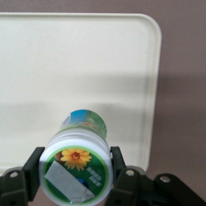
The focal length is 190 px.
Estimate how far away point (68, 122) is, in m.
0.178
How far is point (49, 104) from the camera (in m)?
0.306
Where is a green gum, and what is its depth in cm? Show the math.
Location: (76, 171)
Endpoints: (40, 158), (111, 158)
Size in the image = 111 - 40 = 71 px
Real size: about 4.9 cm
Distance = focal length * real size / size in the image = 190 * 4.9 / 71 = 13.1 cm
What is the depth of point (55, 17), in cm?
27.5
